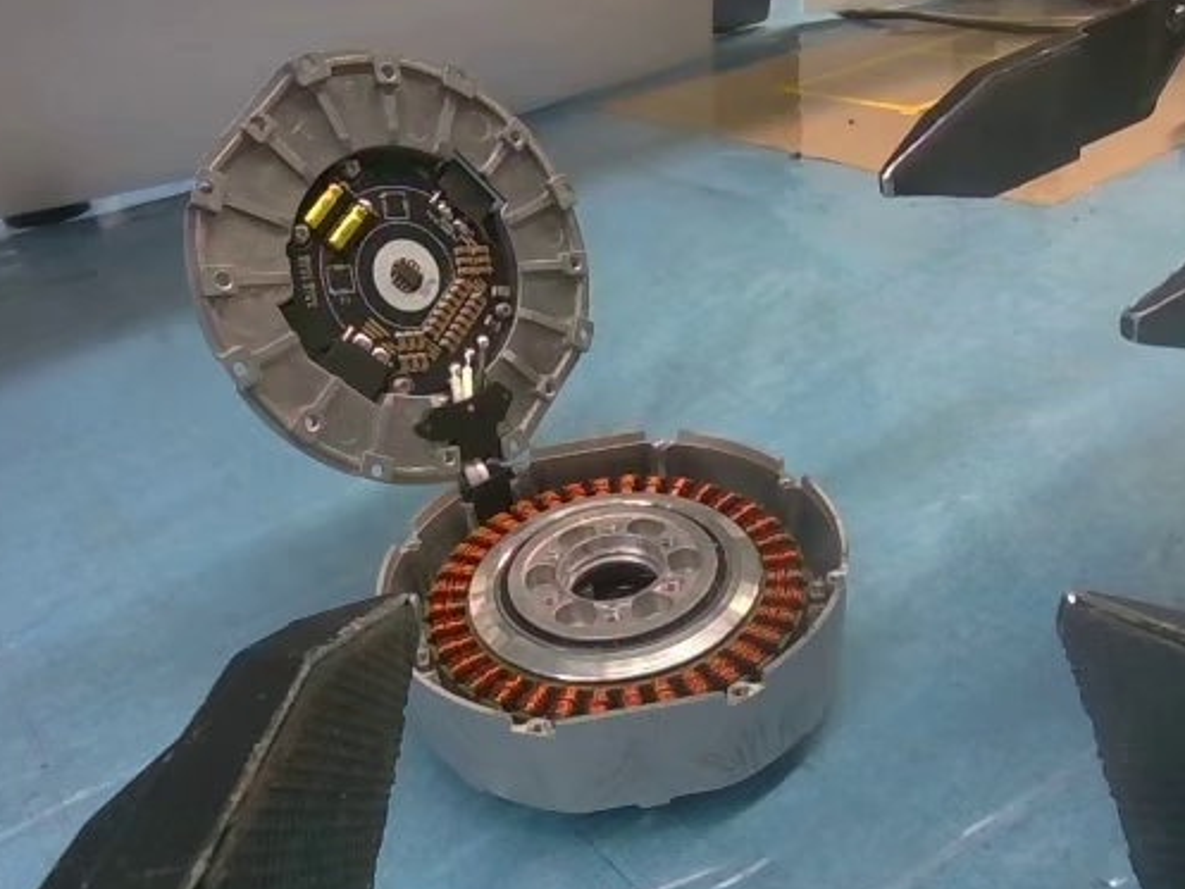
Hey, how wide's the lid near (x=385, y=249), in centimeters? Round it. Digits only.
9
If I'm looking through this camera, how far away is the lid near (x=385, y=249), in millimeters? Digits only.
205
